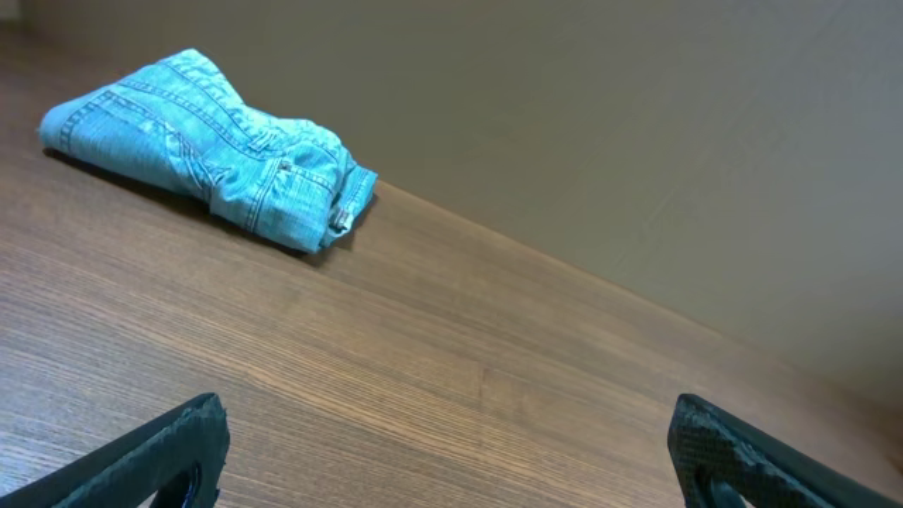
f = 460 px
How far is the denim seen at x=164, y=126 from where the fingertips are?
[a] 39.9 cm
[b] 23.3 cm
a
